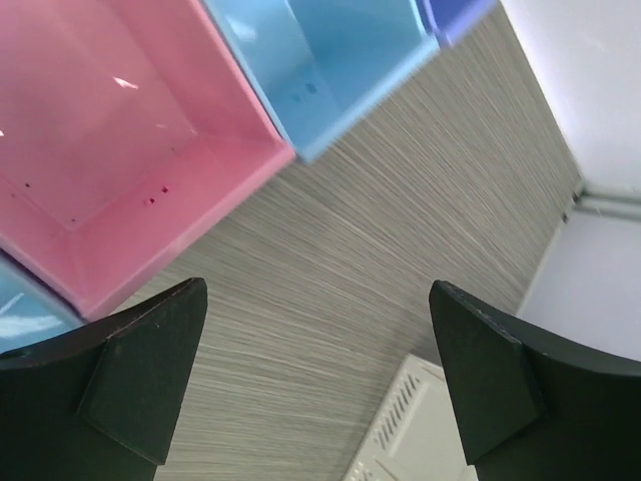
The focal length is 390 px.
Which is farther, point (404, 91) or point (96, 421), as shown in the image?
point (404, 91)

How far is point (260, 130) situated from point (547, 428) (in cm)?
11.9

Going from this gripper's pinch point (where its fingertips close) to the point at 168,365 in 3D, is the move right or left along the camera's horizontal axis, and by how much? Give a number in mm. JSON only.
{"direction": "left", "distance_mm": 43}

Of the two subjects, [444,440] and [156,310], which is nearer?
[156,310]

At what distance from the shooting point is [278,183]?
20.9 cm

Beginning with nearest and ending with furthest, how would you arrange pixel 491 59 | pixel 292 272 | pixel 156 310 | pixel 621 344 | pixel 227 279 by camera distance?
pixel 156 310 → pixel 227 279 → pixel 292 272 → pixel 491 59 → pixel 621 344

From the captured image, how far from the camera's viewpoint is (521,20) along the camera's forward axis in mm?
300

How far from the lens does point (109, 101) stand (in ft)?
0.501

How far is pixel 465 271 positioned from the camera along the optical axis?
34.1 cm

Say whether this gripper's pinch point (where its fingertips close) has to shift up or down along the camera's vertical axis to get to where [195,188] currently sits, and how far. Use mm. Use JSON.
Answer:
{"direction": "up", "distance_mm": 37}

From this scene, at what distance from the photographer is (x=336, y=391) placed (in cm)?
28.0

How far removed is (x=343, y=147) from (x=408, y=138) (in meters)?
0.056

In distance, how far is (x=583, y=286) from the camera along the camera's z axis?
47.6 cm

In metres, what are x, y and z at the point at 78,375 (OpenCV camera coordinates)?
(-0.046, 0.026, 0.074)

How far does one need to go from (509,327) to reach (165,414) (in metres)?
0.098

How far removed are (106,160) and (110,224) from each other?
0.028m

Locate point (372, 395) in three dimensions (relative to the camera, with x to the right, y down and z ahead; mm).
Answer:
(39, 121, 306)

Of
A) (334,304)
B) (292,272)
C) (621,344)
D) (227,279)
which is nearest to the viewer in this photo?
(227,279)

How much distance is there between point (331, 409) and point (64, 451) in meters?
0.231

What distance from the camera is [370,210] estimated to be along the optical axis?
0.834 feet

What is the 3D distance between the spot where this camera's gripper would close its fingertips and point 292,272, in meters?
0.082

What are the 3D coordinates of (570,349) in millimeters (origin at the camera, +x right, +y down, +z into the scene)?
(52, 23, 81)

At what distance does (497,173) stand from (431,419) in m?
0.206

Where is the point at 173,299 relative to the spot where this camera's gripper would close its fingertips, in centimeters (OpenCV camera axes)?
(-4.3, 0.0, -3.0)

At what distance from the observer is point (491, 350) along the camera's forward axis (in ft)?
0.310

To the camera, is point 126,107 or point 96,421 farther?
point 126,107

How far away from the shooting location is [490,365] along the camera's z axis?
95 mm
